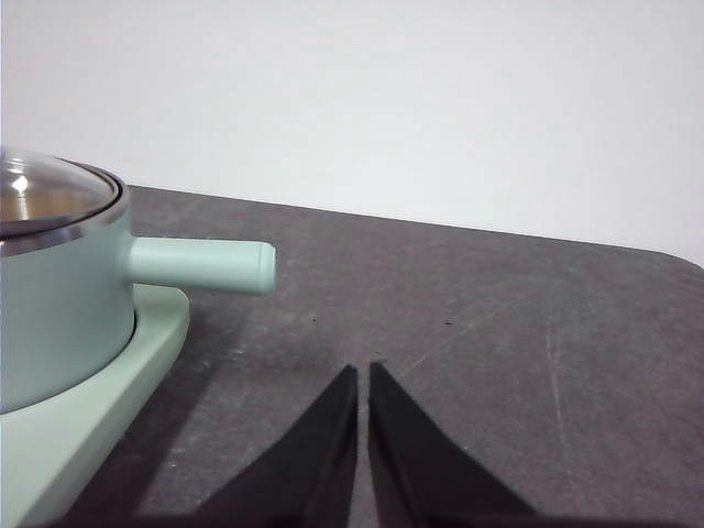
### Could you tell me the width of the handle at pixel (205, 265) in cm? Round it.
3

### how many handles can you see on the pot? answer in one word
one

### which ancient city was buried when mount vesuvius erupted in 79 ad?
pompeii, along with herculaneum

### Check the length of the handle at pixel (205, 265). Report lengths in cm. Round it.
8

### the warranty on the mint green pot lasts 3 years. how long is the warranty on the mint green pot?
the warranty on the pot lasts 3 years.

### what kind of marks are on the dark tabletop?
it has some faint, light scratch-like lines and a few small specks on it.

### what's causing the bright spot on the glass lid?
a light reflecting off it

